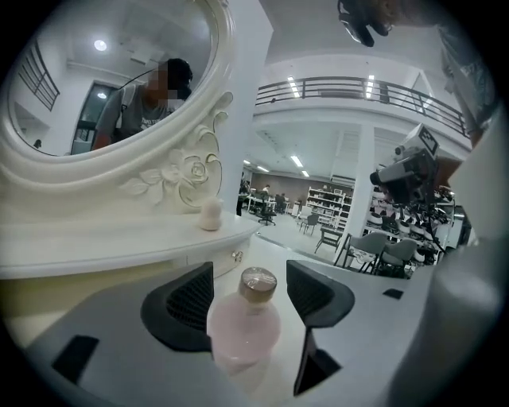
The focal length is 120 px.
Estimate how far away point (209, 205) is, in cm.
19.6
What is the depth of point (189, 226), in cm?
19.2
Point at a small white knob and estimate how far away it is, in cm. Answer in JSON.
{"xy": [210, 214], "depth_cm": 19.7}
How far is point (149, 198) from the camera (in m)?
0.167
